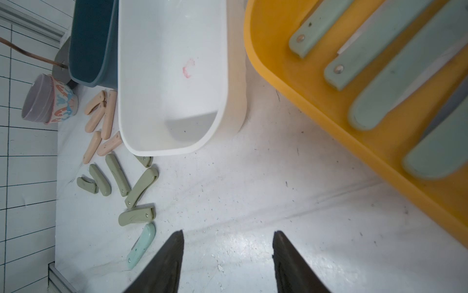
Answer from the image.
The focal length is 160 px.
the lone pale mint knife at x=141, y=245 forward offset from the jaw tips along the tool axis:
4 in
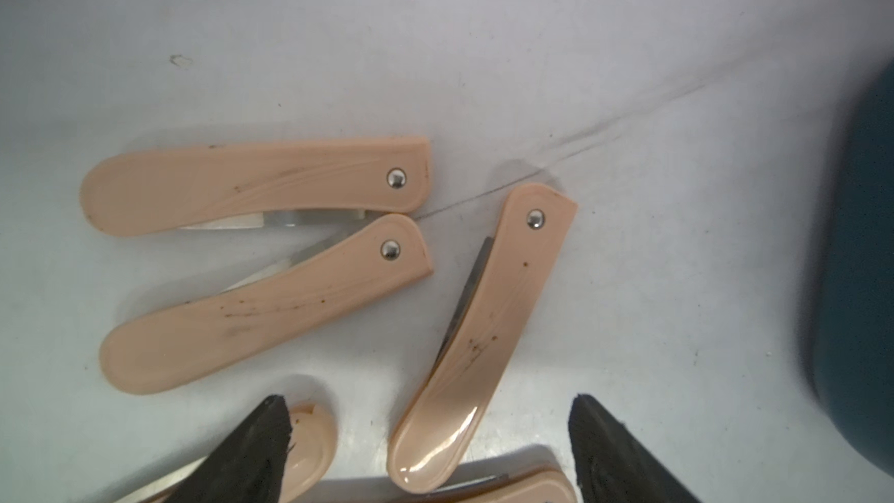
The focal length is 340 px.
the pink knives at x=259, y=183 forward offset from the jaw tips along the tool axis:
1 in
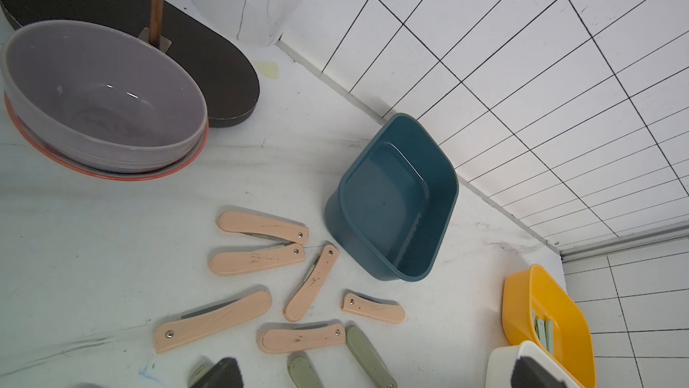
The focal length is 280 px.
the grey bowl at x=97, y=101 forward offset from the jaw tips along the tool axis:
7 in
